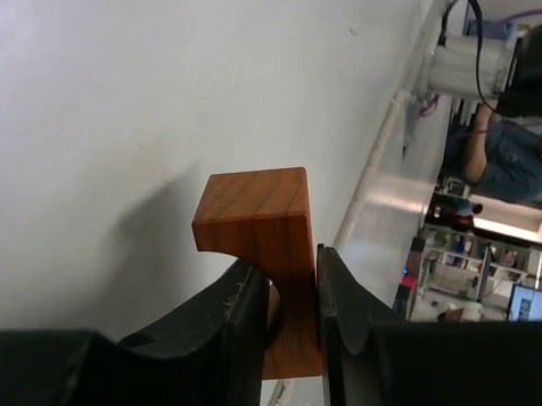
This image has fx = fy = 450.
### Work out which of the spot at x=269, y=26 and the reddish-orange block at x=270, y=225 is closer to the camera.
The reddish-orange block at x=270, y=225, I think.

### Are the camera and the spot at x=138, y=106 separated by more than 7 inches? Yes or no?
No

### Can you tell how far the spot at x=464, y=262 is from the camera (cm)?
I'd say 385.5 centimetres.

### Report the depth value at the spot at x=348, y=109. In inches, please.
About 11.2 inches.

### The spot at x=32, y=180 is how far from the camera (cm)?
Close to 9.6 centimetres.

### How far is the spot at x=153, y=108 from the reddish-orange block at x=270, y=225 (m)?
Somewhere around 0.045 metres.

